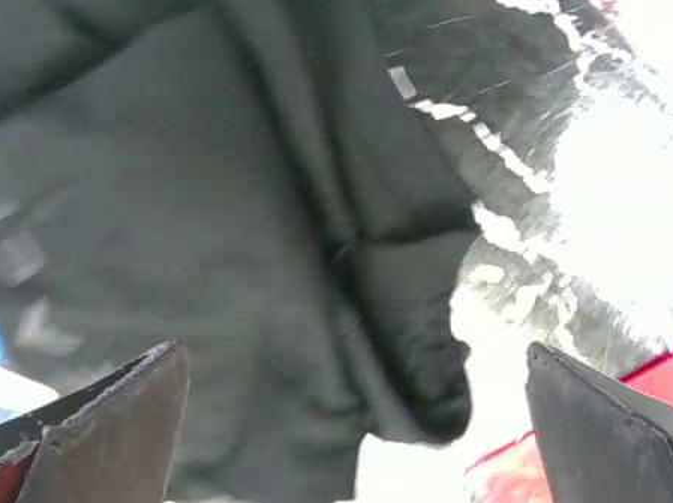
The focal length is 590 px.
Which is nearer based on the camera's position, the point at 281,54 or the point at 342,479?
the point at 281,54

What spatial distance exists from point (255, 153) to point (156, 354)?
131mm

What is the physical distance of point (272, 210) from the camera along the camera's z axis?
0.848 ft

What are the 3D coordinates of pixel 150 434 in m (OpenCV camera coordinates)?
(-0.039, 0.039, 0.123)

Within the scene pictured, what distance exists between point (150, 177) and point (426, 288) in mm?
133

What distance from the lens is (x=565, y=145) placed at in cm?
21.5

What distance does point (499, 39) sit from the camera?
21.3cm

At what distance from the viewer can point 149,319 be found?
0.973ft

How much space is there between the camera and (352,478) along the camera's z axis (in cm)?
31.1

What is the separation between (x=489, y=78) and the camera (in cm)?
21.6

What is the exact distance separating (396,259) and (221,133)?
0.091m

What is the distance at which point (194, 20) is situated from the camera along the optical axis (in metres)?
0.239

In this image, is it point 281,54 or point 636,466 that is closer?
point 636,466

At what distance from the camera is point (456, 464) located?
29.2cm

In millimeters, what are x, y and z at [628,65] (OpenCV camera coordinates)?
(100, -64, 199)

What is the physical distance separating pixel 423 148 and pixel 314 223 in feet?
0.187

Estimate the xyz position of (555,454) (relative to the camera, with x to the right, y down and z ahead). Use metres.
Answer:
(0.048, 0.044, 0.124)

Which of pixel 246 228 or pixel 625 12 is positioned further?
pixel 246 228

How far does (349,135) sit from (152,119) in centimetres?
8.8

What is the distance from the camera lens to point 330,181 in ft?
0.809

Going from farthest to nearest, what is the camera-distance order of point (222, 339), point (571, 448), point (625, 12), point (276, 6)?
point (222, 339)
point (276, 6)
point (625, 12)
point (571, 448)

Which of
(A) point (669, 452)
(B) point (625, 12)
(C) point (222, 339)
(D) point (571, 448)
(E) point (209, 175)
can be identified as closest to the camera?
(A) point (669, 452)

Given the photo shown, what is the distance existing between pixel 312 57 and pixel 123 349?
18.0 centimetres
